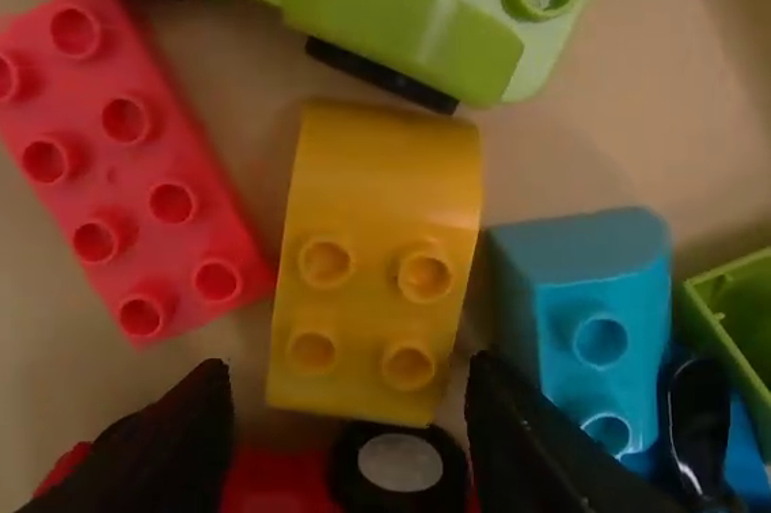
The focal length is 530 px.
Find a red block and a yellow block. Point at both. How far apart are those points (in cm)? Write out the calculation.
Red block: pixel (121, 162), depth: about 9.5 cm
Yellow block: pixel (378, 189), depth: about 8.6 cm
Offset across the image: about 4.6 cm
Depth offset = 9.5 - 8.6 = 0.9 cm
Total distance = sqrt(offset across the image^2 + depth offset^2) = sqrt(4.6^2 + 0.9^2) = 4.7 cm
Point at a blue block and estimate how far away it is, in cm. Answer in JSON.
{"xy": [595, 284], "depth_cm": 8.5}
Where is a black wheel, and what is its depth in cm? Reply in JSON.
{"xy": [398, 462], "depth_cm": 10.0}
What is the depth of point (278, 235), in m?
0.11
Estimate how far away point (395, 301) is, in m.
0.09
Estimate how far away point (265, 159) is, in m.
0.10
